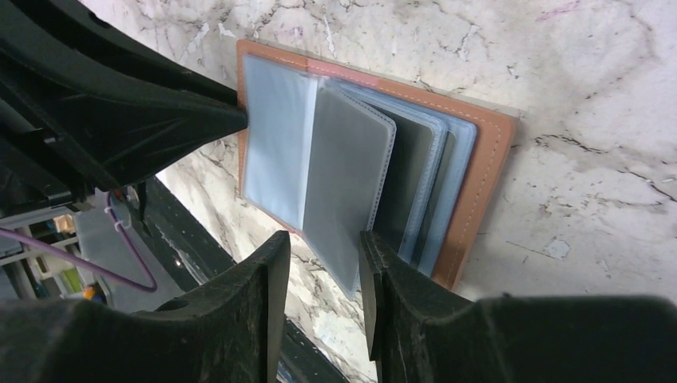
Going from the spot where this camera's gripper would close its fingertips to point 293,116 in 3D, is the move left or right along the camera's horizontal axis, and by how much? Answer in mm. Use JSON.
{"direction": "left", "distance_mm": 19}

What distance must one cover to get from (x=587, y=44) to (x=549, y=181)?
4.3 cm

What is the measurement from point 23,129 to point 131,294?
0.568 m

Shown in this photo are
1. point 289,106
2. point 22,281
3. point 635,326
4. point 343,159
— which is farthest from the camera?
point 22,281

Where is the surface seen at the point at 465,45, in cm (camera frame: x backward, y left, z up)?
(-12.2, -4.4, 5.3)

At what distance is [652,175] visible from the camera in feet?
0.324

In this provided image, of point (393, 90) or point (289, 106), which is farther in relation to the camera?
point (289, 106)

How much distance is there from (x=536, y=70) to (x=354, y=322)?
164 mm

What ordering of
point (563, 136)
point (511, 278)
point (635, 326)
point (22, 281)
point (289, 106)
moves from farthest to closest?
point (22, 281), point (289, 106), point (511, 278), point (563, 136), point (635, 326)

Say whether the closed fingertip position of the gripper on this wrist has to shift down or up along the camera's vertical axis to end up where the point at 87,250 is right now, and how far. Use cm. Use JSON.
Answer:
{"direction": "down", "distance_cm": 11.0}

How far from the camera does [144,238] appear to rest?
0.444 meters

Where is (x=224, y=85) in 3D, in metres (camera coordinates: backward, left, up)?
(-0.227, 0.077, 0.071)

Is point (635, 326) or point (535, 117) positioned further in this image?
point (535, 117)

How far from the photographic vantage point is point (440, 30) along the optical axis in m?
0.126

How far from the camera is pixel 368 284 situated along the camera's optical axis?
0.381 ft

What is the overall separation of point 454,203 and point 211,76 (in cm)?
18.6

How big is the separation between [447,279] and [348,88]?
0.095 m

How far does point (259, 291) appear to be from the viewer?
0.090m

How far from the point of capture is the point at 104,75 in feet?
0.477

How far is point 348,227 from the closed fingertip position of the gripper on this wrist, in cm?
2.4

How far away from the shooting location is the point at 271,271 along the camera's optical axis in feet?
0.340

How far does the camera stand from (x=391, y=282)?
88 mm

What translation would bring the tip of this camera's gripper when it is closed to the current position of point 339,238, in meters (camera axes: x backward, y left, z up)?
(-0.029, -0.006, -0.005)

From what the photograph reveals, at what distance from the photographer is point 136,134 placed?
17.6cm

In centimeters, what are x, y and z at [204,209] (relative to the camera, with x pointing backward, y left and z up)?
(-30.3, 12.0, -1.4)

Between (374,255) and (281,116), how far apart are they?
4.38 inches

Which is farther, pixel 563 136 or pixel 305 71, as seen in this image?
pixel 305 71
